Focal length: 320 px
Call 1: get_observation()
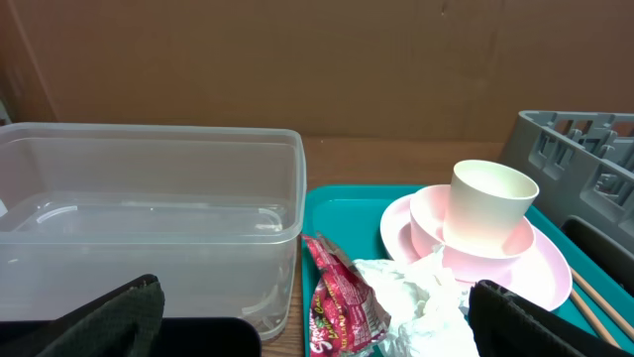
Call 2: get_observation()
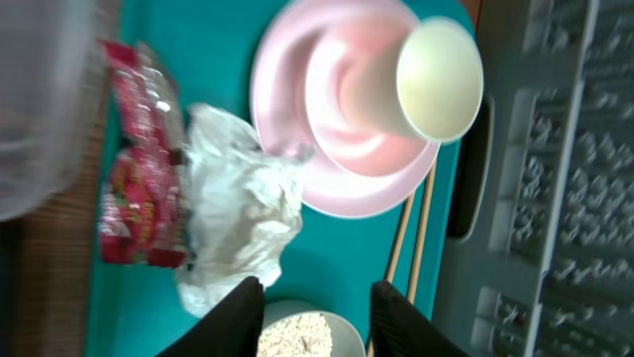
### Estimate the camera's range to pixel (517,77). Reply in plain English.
Approximately 0.304 metres.

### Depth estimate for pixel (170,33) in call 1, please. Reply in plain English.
Around 0.526 metres.

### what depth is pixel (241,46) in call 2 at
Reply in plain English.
I'd say 0.237 metres.

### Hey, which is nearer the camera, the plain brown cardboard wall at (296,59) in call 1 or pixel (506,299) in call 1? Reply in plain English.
Pixel (506,299) in call 1 sits closer.

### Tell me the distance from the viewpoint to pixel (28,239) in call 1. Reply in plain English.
Estimated at 0.215 metres.

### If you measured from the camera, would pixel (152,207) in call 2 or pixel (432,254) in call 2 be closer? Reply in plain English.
Pixel (152,207) in call 2, I think.

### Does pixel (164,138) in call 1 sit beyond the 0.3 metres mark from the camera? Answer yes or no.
Yes.

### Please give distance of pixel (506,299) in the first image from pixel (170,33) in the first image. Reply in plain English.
Around 0.596 metres, point to point.

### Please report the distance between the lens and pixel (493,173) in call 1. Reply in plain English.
Maybe 0.329 metres.

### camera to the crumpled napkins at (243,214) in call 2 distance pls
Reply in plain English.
About 0.209 metres.

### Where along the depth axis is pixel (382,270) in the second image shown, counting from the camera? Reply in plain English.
Close to 0.319 metres.

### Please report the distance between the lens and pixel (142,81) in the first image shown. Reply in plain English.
Somewhere near 0.565 metres.

